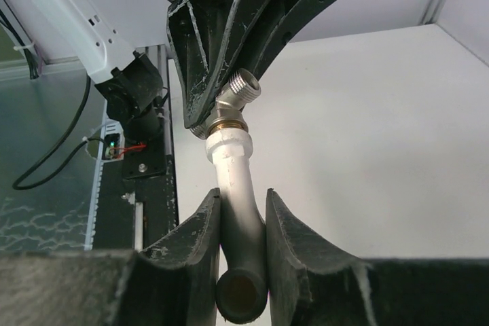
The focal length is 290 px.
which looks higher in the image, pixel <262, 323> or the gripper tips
The gripper tips.
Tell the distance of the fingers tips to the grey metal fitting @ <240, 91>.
6.3 centimeters.
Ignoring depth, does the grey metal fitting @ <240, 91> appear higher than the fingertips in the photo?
Yes.
